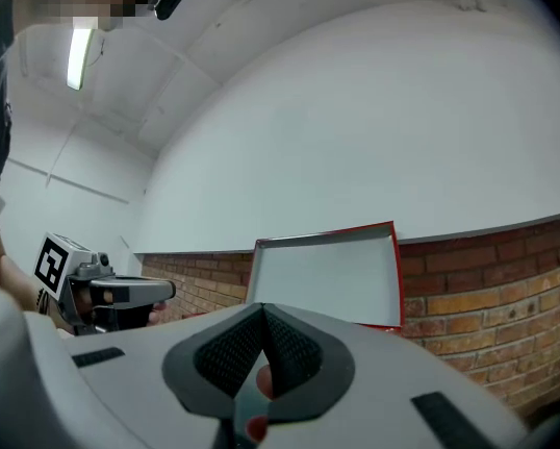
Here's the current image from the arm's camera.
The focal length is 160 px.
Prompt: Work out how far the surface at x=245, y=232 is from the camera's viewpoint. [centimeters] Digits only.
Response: 54.8

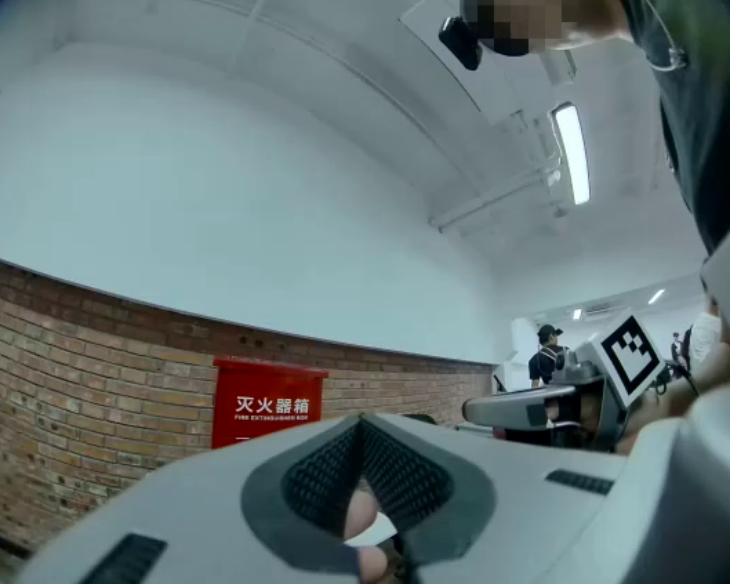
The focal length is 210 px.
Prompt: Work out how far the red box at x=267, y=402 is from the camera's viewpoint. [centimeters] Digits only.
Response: 51.8

